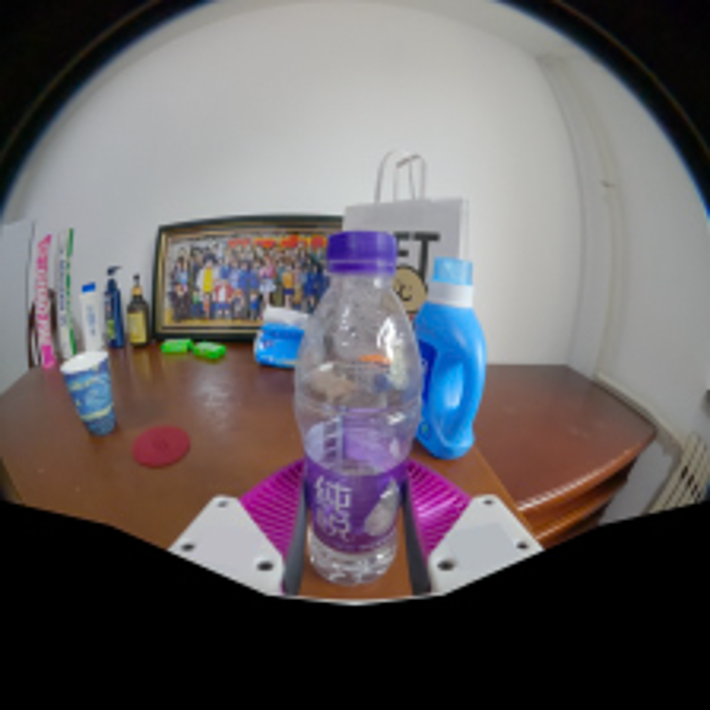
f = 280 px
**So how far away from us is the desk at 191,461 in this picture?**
Looks like 26.7 cm.

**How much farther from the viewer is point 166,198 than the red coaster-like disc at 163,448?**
Around 34.2 cm, I think.

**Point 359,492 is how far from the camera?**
It's roughly 10.4 cm from the lens.

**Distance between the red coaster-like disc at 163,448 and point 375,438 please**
Approximately 31.8 cm.

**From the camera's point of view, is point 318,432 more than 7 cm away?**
Yes.

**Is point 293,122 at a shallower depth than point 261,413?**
No.

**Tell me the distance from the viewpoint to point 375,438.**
That's 9.8 cm.

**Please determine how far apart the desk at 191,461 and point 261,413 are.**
Straight line: 14.1 cm.

